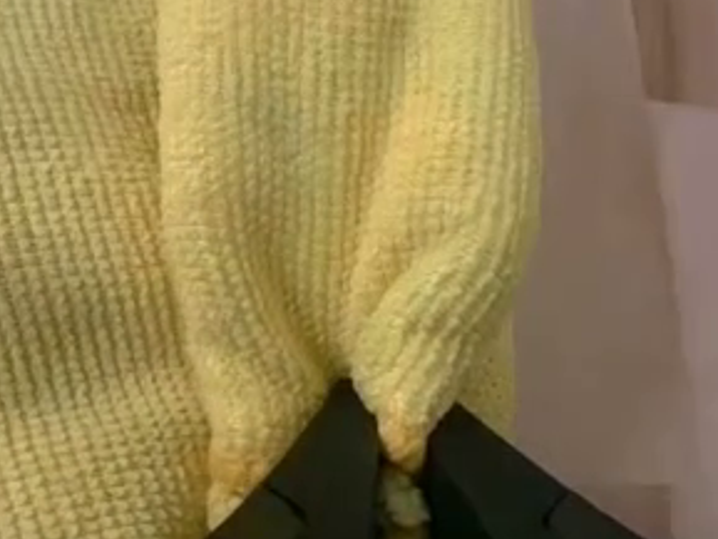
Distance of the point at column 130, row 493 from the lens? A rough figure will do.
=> 10 centimeters
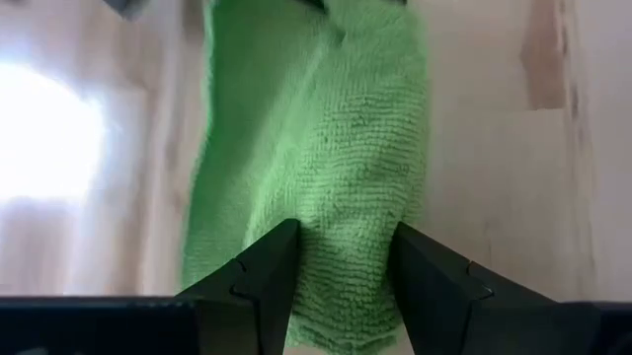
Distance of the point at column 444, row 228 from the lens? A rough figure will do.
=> 12 centimeters
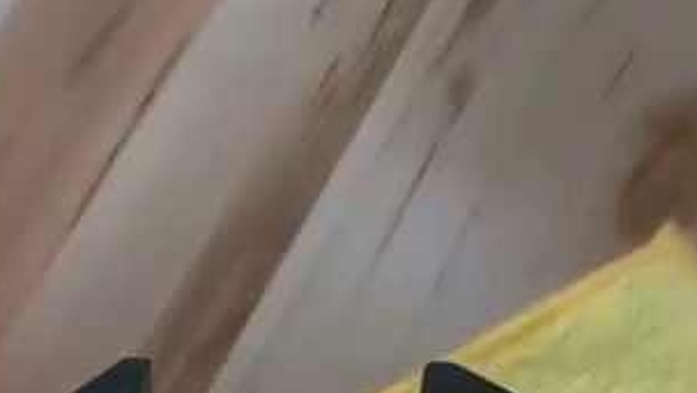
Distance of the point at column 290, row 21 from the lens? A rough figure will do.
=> 18 centimeters
